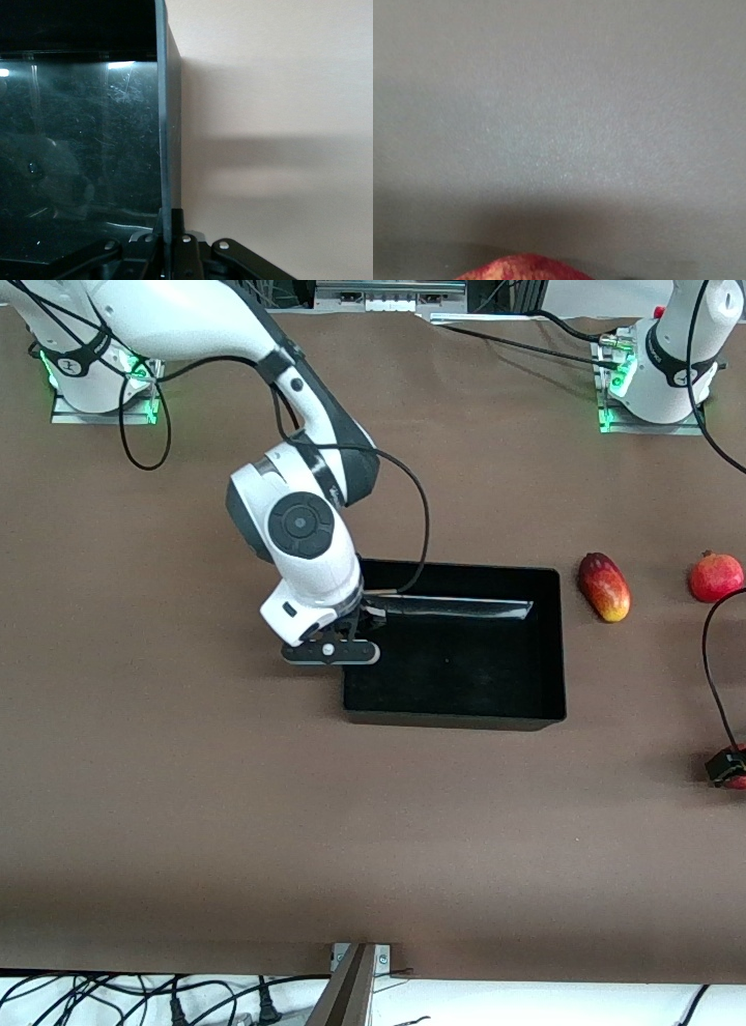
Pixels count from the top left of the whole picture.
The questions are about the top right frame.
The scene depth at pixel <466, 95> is 17.0 centimetres.
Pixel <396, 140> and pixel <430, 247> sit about 4.4 centimetres from each other.
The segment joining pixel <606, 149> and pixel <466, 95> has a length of 5.8 centimetres.
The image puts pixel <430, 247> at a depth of 16.5 centimetres.
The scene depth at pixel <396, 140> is 16.9 centimetres.
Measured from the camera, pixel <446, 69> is 17.1 centimetres away.
